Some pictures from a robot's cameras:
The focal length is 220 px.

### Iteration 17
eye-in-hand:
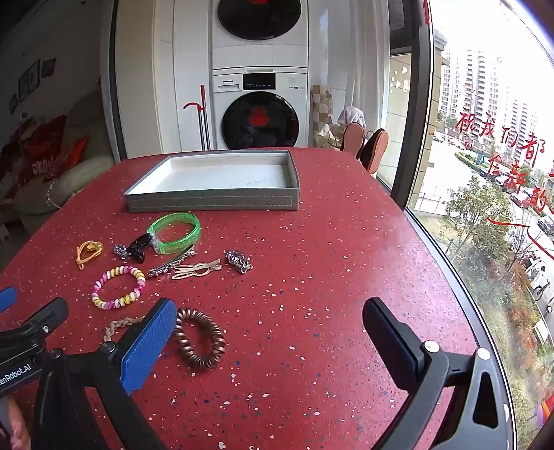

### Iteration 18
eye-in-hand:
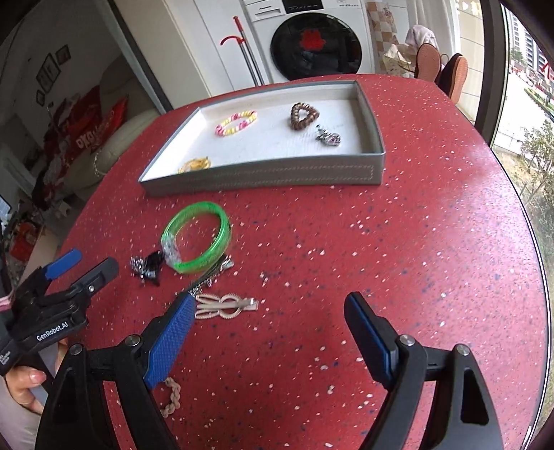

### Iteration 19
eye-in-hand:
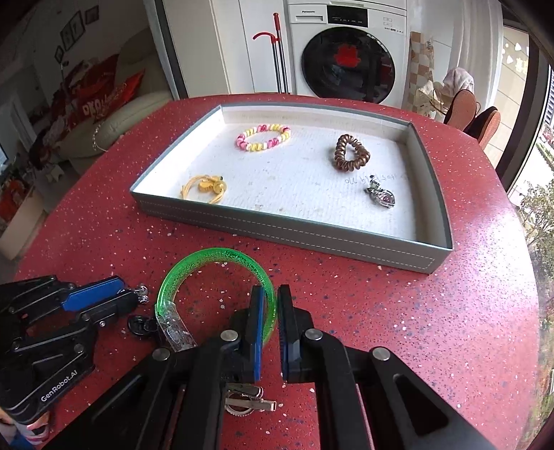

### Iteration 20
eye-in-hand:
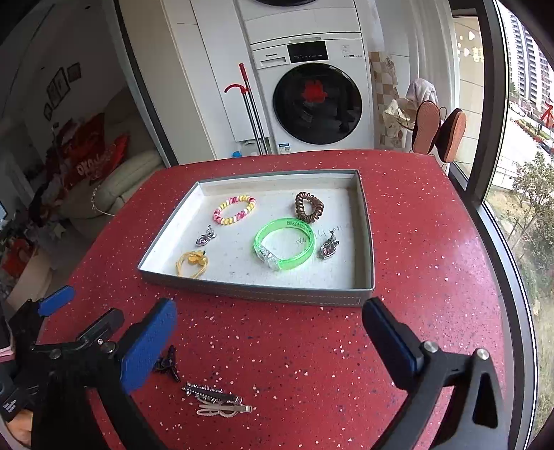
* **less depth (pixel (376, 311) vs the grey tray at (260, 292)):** Pixel (376, 311).
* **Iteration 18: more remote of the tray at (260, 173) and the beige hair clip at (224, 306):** The tray.
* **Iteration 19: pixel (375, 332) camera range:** 12.5 cm.
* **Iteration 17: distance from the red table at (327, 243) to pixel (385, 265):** 7.7 cm.
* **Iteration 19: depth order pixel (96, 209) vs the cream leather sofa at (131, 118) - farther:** The cream leather sofa at (131, 118).
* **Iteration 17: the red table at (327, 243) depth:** 26.9 cm.
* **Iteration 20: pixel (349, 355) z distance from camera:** 17.0 cm.
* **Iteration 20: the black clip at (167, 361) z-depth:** 17.8 cm.
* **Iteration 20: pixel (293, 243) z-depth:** 27.9 cm.
